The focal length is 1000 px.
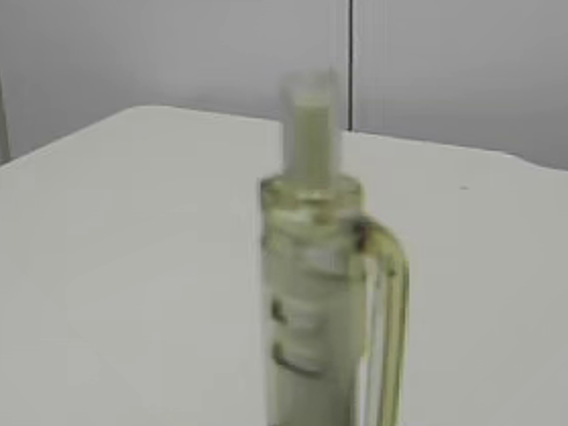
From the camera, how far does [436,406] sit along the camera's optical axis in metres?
0.536

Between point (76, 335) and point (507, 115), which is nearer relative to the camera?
point (76, 335)

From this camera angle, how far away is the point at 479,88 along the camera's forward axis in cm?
97.5

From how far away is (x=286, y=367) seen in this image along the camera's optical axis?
107 mm

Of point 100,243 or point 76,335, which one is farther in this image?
point 100,243

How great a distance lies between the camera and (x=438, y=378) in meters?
0.562

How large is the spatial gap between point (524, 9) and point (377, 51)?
15.5 centimetres

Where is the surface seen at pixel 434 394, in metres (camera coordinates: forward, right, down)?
(0.547, 0.084, 0.101)

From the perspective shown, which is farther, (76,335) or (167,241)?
(167,241)

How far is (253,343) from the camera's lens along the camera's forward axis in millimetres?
607

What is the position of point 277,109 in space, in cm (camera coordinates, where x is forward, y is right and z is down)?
(107.2, -0.6, -11.1)

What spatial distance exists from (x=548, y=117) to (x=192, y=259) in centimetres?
41.6

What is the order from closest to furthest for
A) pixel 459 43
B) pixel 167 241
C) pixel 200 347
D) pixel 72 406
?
pixel 72 406
pixel 200 347
pixel 167 241
pixel 459 43

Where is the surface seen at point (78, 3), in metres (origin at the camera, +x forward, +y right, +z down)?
(1.131, -0.226, -0.231)

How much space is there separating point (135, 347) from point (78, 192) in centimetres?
27.7

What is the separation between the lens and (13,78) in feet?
3.997

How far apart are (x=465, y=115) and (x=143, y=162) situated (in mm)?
321

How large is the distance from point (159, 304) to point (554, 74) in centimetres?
47.5

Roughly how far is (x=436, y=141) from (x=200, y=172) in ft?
0.881

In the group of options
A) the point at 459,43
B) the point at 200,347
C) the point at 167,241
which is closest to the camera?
the point at 200,347

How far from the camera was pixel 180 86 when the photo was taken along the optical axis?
1119 mm

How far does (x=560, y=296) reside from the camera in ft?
2.128

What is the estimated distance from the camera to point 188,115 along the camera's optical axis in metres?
1.055
